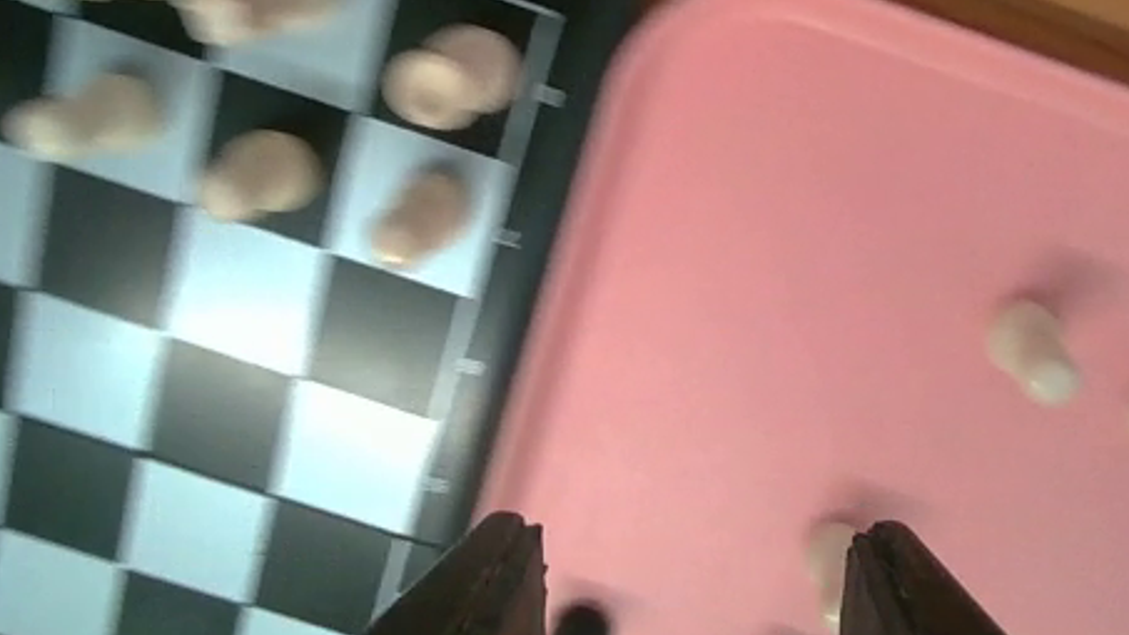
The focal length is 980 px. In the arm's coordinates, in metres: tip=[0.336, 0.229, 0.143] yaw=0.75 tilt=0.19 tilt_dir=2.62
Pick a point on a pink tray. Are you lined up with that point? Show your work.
Pink tray: at (831, 173)
Spot straight below the gripper: (739, 231)
Offset right in the image ≈ 0.020 m
Offset up in the image ≈ 0.014 m
Image right, in the arm's axes = (cos(yaw), sin(yaw)) = (cos(0.75), sin(0.75)) = (0.732, 0.682)
Image up, in the arm's axes = (-sin(yaw), cos(yaw)) = (-0.682, 0.732)
Move = offset right * image right + offset up * image up = 0.020 * (0.732, 0.682) + 0.014 * (-0.682, 0.732) = (0.005, 0.024) m
Goal = tip + move = (0.336, 0.229) + (0.005, 0.024) = (0.341, 0.253) m
Distance to move = sqrt(0.005^2 + 0.024^2) = 0.025 m
Lined up (within 0.02 m)? 0.025 >= 0.02, so no
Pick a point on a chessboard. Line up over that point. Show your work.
Chessboard: at (195, 434)
Spot straight below the gripper: (739, 231)
Offset right in the image ≈ -0.124 m
Offset up in the image ≈ -0.047 m
Image right, in the arm's axes = (cos(yaw), sin(yaw)) = (cos(0.75), sin(0.75)) = (0.732, 0.682)
Image up, in the arm's axes = (-sin(yaw), cos(yaw)) = (-0.682, 0.732)
Move = offset right * image right + offset up * image up = -0.124 * (0.732, 0.682) + (-0.047) * (-0.682, 0.732) = (-0.059, -0.119) m
Goal = tip + move = (0.336, 0.229) + (-0.059, -0.119) = (0.277, 0.110) m
Distance to move = sqrt((-0.059)^2 + (-0.119)^2) = 0.133 m
Already lined up (within 0.02 m)? 0.133 >= 0.02, so no
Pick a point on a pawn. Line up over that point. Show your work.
Pawn: at (118, 115)
Spot straight below the gripper: (739, 231)
Offset right in the image ≈ -0.123 m
Offset up in the image ≈ 0.029 m
Image right, in the arm's axes = (cos(yaw), sin(yaw)) = (cos(0.75), sin(0.75)) = (0.732, 0.682)
Image up, in the arm's axes = (-sin(yaw), cos(yaw)) = (-0.682, 0.732)
Move = offset right * image right + offset up * image up = -0.123 * (0.732, 0.682) + 0.029 * (-0.682, 0.732) = (-0.110, -0.063) m
Goal = tip + move = (0.336, 0.229) + (-0.110, -0.063) = (0.226, 0.166) m
Distance to move = sqrt((-0.110)^2 + (-0.063)^2) = 0.127 m
Already lined up (within 0.02 m)? 0.127 >= 0.02, so no
